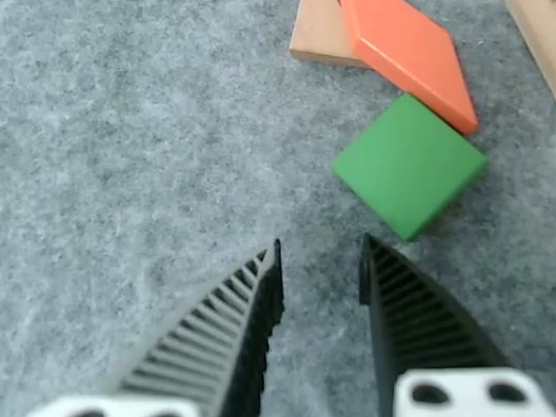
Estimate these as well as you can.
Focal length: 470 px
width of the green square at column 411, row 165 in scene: 3.4cm
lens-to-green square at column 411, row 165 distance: 13.9cm
